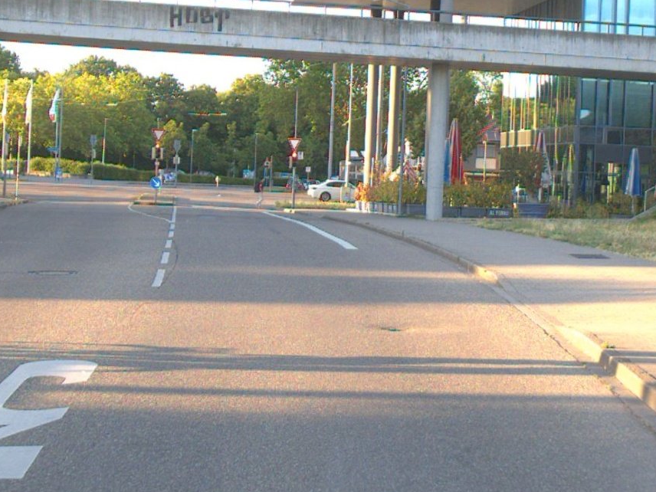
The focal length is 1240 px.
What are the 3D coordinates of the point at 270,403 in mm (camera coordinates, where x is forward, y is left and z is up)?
(8417, 391, -1009)

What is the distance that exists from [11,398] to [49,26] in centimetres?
3556

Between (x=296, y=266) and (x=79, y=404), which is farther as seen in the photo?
(x=296, y=266)

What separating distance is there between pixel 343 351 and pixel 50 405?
333 cm

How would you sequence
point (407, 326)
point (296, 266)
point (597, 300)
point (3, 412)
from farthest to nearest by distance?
point (296, 266)
point (597, 300)
point (407, 326)
point (3, 412)

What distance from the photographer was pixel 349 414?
314 inches

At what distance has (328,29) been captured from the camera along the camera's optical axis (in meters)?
43.4

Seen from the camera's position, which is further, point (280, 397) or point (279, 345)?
point (279, 345)

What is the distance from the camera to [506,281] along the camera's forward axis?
17904 mm

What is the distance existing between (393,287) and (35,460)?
35.6 ft

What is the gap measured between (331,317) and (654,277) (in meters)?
6.89

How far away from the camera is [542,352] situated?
10.9 meters

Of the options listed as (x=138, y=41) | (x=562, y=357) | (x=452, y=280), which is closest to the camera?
(x=562, y=357)

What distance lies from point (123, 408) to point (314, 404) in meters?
1.27

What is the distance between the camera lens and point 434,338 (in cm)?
1205

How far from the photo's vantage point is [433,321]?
13326 millimetres

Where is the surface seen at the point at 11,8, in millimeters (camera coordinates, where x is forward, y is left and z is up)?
(42086, 10830, 7760)

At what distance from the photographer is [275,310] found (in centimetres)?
1411

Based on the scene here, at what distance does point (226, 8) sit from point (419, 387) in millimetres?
38810

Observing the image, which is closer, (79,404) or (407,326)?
(79,404)

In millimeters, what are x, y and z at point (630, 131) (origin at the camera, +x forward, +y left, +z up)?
(56749, -13924, 5037)

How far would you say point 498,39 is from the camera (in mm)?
44165

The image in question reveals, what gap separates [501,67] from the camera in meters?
46.4
